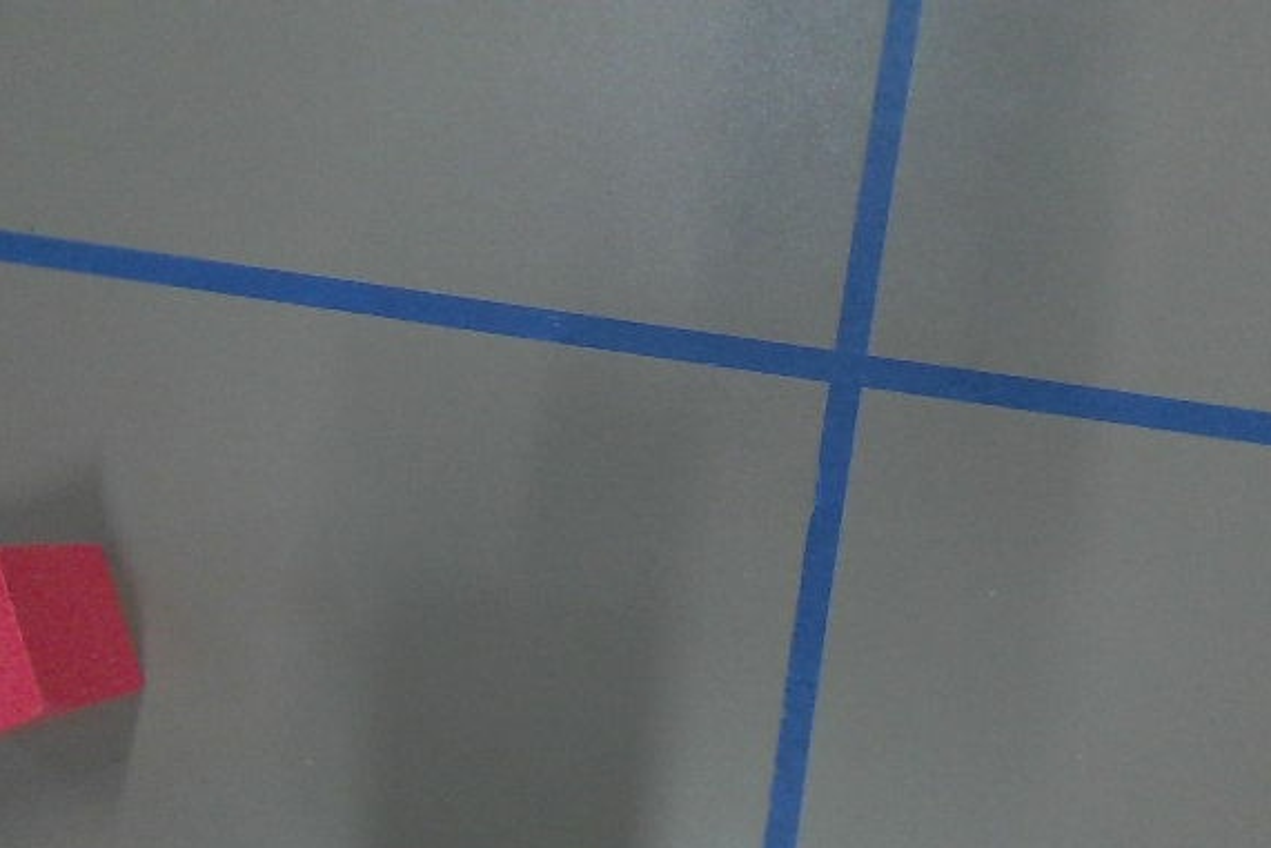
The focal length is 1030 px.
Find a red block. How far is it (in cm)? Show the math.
Location: (45, 644)
Edges: (3, 548), (52, 712)
Size in the image = √((52 − 3)² + (712 − 548)²) = 171 px
Actual size ≈ 4.8 cm
Distance from the camera = focal length × actual size ÷ size in the image = 1030 × 4.8 ÷ 171 = 28.9 cm
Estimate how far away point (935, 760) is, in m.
0.32
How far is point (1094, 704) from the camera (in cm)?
31.3
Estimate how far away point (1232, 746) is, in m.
0.31
